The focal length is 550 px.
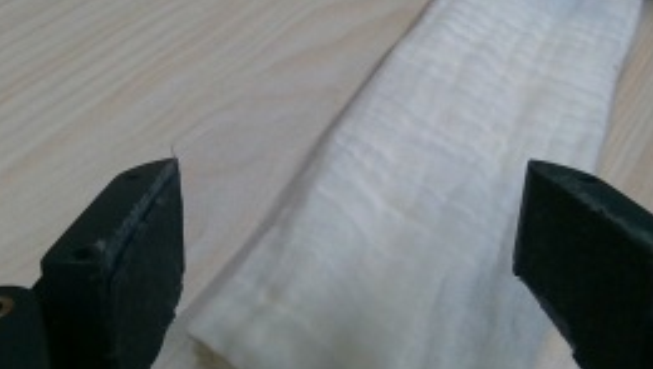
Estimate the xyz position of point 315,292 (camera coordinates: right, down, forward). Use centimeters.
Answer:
(-0.3, 3.1, 15.7)

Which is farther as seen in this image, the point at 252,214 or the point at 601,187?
the point at 252,214

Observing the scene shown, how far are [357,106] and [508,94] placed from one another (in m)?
0.060

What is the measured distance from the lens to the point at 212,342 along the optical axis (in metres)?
0.144

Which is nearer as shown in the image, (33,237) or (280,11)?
(33,237)

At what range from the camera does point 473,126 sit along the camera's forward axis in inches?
7.76

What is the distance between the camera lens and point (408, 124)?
0.633 ft

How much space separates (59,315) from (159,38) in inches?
5.99

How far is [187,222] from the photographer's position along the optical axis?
16.2 centimetres

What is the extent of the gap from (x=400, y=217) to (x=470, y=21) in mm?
101

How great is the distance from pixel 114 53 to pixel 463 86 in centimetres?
13.0

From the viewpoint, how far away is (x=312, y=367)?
14.6 cm

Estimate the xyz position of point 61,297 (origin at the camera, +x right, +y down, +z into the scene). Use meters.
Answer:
(-0.033, 0.014, 0.066)

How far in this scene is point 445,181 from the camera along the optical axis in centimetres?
18.3

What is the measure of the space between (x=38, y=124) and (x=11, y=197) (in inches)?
1.07

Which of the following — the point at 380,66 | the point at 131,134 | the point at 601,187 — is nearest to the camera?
the point at 601,187

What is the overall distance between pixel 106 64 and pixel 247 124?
56mm

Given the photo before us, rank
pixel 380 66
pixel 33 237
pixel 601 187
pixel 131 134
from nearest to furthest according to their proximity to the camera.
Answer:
pixel 601 187
pixel 33 237
pixel 131 134
pixel 380 66

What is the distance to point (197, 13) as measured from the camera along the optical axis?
208mm

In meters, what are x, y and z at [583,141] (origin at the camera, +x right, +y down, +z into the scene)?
(0.093, -0.016, 0.200)

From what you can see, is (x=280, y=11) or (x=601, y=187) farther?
(x=280, y=11)

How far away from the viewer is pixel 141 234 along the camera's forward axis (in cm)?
7.8

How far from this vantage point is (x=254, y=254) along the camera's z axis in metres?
0.160
